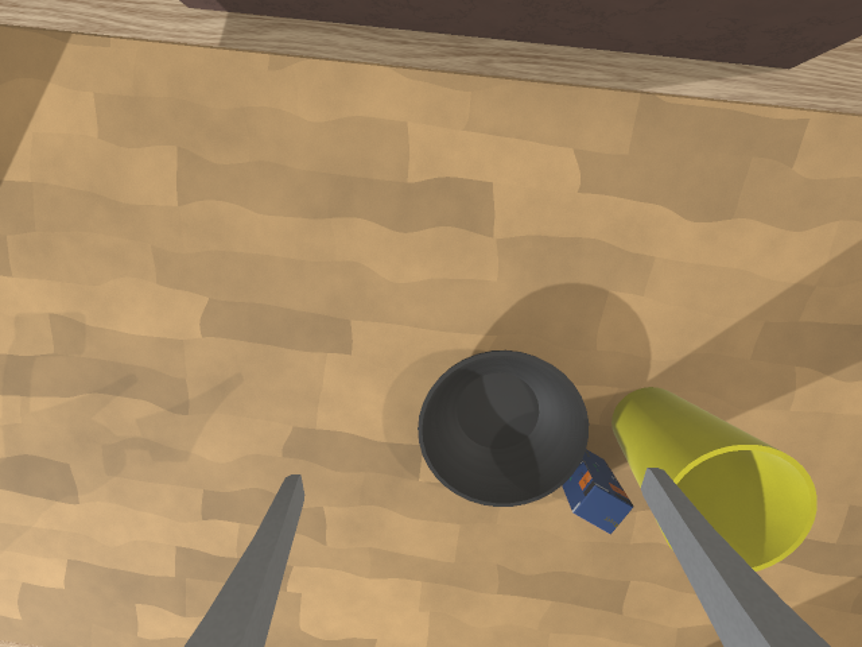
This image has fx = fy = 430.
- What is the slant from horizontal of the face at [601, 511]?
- 0 deg
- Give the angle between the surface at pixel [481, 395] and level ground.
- 0 deg
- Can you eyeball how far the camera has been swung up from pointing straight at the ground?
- 13 deg
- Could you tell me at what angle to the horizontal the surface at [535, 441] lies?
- 35 deg
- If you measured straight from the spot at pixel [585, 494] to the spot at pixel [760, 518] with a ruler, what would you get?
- 9.3 cm
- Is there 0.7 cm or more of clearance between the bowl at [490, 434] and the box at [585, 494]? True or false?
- False
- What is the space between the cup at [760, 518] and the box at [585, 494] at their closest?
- 1.1 cm
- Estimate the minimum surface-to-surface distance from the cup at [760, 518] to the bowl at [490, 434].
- 2.5 cm
